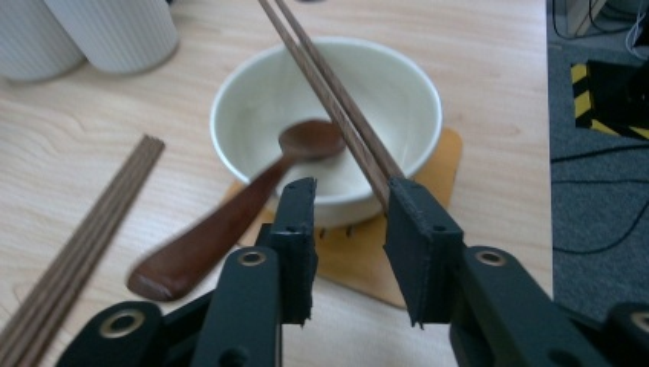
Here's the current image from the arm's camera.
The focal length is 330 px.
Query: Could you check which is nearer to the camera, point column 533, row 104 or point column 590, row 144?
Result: point column 533, row 104
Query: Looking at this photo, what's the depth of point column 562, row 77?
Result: Approximately 46.1 in.
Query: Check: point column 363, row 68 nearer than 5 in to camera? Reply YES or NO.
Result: NO
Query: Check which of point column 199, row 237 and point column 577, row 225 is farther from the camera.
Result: Point column 577, row 225 is further.
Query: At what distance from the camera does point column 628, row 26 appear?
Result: Maybe 51.6 in.
